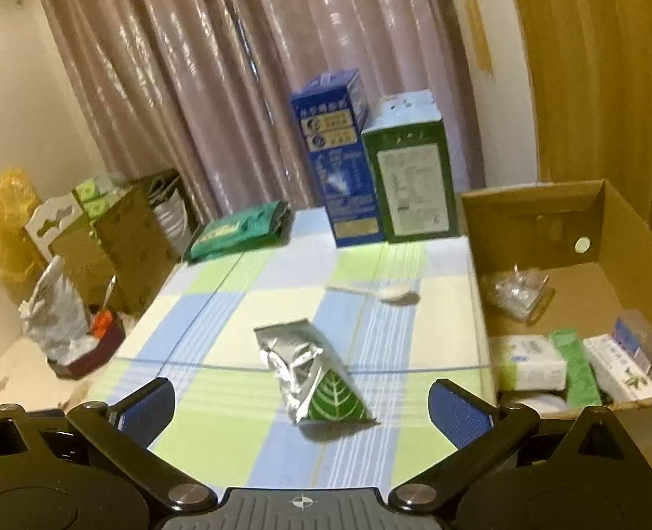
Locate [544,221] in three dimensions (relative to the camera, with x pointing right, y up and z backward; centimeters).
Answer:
(29.2, 6.2, -46.1)

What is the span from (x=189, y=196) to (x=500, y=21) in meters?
1.540

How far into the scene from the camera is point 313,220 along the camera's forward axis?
82.4cm

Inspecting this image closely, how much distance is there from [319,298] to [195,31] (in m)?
1.428

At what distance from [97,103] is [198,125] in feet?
2.194

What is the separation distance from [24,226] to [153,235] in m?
0.575

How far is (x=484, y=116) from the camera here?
1223 mm

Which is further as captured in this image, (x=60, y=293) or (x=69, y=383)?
(x=60, y=293)

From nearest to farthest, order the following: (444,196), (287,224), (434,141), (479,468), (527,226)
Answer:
(479,468) → (527,226) → (434,141) → (444,196) → (287,224)

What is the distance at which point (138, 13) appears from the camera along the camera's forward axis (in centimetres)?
134.9

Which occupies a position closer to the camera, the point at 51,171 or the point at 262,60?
the point at 262,60

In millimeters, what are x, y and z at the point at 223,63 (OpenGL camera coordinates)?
(-418, 855, -1446)

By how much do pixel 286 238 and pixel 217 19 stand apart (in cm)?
116.8

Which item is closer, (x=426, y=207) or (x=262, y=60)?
(x=426, y=207)

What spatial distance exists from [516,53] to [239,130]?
4.119ft

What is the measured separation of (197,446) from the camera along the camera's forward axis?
0.410 m

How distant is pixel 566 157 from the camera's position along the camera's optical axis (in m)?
0.665

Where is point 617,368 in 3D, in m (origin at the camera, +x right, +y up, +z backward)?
(0.291, -0.095, -0.295)

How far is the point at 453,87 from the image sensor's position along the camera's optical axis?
1.343 meters

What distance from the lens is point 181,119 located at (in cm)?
162.1

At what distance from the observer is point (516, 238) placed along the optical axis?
0.486 metres

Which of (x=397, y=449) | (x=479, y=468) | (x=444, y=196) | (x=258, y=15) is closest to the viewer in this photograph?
(x=479, y=468)

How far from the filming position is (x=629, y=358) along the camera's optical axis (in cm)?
30.2
